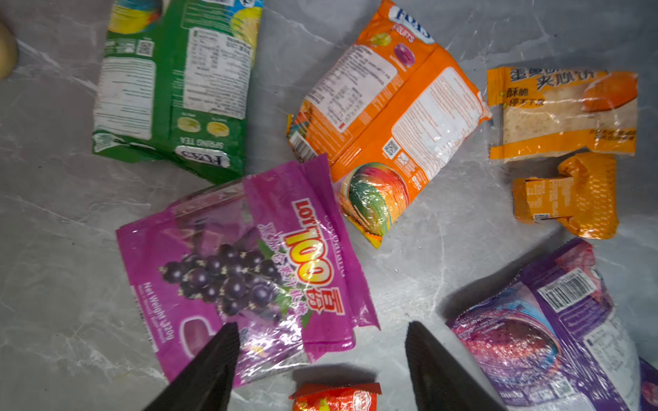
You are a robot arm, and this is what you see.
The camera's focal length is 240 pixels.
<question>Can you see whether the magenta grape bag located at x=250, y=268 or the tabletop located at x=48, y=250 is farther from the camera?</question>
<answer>tabletop</answer>
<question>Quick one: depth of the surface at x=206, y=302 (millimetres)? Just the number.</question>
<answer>169</answer>
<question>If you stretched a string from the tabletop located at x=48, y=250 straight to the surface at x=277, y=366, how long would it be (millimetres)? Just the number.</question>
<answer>250</answer>
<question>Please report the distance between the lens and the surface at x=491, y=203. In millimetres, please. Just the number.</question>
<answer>223</answer>
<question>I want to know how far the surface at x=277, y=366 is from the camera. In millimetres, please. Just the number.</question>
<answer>177</answer>
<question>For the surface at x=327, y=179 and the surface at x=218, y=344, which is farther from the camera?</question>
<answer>surface at x=327, y=179</answer>
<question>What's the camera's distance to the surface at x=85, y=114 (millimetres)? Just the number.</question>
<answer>217</answer>
